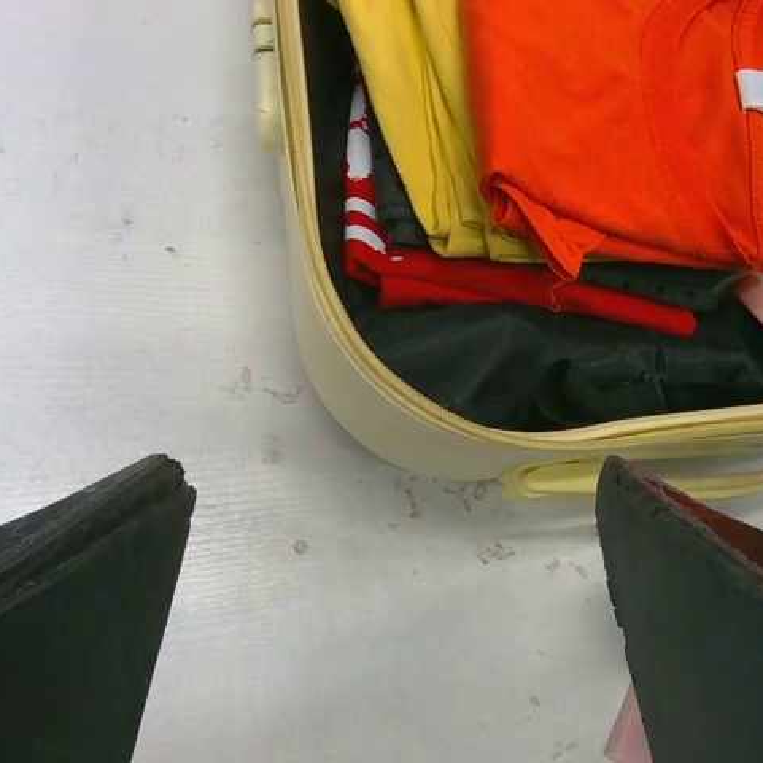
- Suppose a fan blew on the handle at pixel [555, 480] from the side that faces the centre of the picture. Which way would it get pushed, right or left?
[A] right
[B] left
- A
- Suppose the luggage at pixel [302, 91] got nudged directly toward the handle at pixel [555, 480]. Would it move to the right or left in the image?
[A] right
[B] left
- A
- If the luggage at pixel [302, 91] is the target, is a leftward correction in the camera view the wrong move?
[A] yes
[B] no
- B
